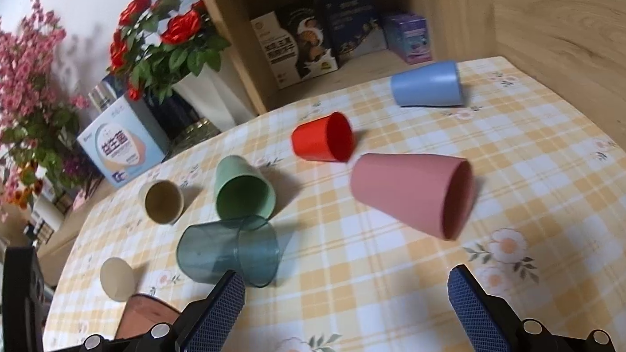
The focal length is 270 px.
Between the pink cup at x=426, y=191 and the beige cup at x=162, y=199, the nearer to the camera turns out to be the pink cup.
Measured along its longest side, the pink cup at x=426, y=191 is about 0.12 m.
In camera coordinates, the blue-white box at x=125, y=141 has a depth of 0.59 m.
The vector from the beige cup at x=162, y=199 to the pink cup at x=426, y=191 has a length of 0.41 m.
